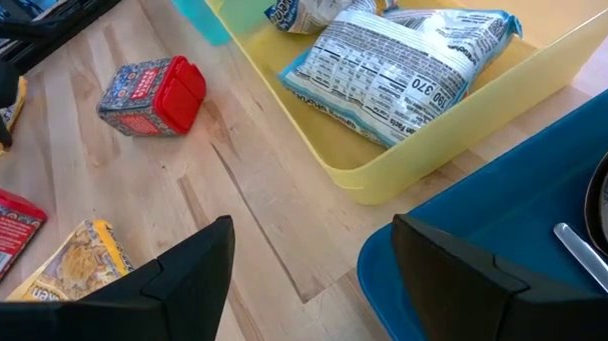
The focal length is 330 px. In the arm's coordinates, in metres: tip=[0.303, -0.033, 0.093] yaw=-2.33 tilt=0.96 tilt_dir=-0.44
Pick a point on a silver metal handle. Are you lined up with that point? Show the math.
Silver metal handle: at (582, 250)
Spot straight below the gripper: (349, 262)
Gap right in the picture ≈ 0.102 m
Gap up in the picture ≈ 0.011 m
Picture right, in the arm's axes = (cos(yaw), sin(yaw)) = (cos(-2.33), sin(-2.33)) = (-0.688, -0.725)
Picture up, in the arm's axes = (-sin(yaw), cos(yaw)) = (0.725, -0.688)
Move = gap right × picture right + gap up × picture up = 0.102 × (-0.688, -0.725) + 0.011 × (0.725, -0.688) = (-0.062, -0.082) m
Target = tip + move = (0.303, -0.033) + (-0.062, -0.082) = (0.241, -0.115) m
Length of the move = √((-0.062)² + (-0.082)²) = 0.103 m
Lined up (within 0.02 m)? 0.103 ≥ 0.02, so no
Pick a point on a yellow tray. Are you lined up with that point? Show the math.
Yellow tray: at (362, 171)
Spot straight below the gripper: (349, 262)
Gap right in the picture ≈ 0.010 m
Gap up in the picture ≈ 0.044 m
Picture right, in the arm's axes = (cos(yaw), sin(yaw)) = (cos(-2.33), sin(-2.33)) = (-0.688, -0.725)
Picture up, in the arm's axes = (-sin(yaw), cos(yaw)) = (0.725, -0.688)
Move = gap right × picture right + gap up × picture up = 0.010 × (-0.688, -0.725) + 0.044 × (0.725, -0.688) = (0.025, -0.038) m
Target = tip + move = (0.303, -0.033) + (0.025, -0.038) = (0.328, -0.071) m
Length of the move = √(0.025² + (-0.038)²) = 0.045 m
Lined up (within 0.02 m)? 0.045 ≥ 0.02, so no
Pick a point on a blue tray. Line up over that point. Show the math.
Blue tray: at (502, 209)
Spot straight below the gripper: (349, 262)
Gap right in the picture ≈ 0.074 m
Gap up in the picture ≈ 0.037 m
Picture right, in the arm's axes = (cos(yaw), sin(yaw)) = (cos(-2.33), sin(-2.33)) = (-0.688, -0.725)
Picture up, in the arm's axes = (-sin(yaw), cos(yaw)) = (0.725, -0.688)
Move = gap right × picture right + gap up × picture up = 0.074 × (-0.688, -0.725) + 0.037 × (0.725, -0.688) = (-0.024, -0.079) m
Target = tip + move = (0.303, -0.033) + (-0.024, -0.079) = (0.279, -0.112) m
Length of the move = √((-0.024)² + (-0.079)²) = 0.083 m
Lined up to begin with (within 0.02 m)? 0.083 ≥ 0.02, so no
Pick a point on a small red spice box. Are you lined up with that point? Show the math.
Small red spice box: at (149, 104)
Spot straight below the gripper: (349, 262)
Gap right in the picture ≈ -0.164 m
Gap up in the picture ≈ 0.158 m
Picture right, in the arm's axes = (cos(yaw), sin(yaw)) = (cos(-2.33), sin(-2.33)) = (-0.688, -0.725)
Picture up, in the arm's axes = (-sin(yaw), cos(yaw)) = (0.725, -0.688)
Move = gap right × picture right + gap up × picture up = -0.164 × (-0.688, -0.725) + 0.158 × (0.725, -0.688) = (0.227, 0.010) m
Target = tip + move = (0.303, -0.033) + (0.227, 0.010) = (0.530, -0.023) m
Length of the move = √(0.227² + 0.010²) = 0.227 m
Lined up (within 0.02 m)? 0.227 ≥ 0.02, so no
